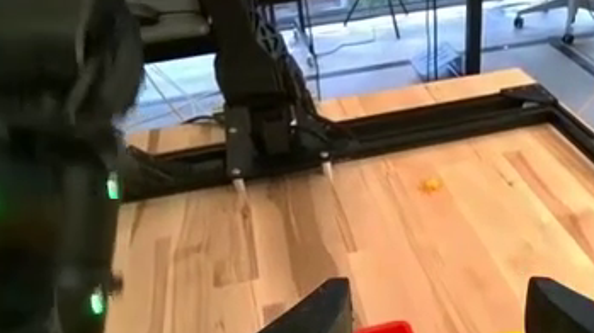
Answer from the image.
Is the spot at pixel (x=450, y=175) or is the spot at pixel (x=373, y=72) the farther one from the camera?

The spot at pixel (x=373, y=72), I'd say.

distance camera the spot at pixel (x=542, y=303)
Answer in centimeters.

Roughly 8.8 cm.

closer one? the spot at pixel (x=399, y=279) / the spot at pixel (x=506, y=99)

It's the spot at pixel (x=399, y=279).

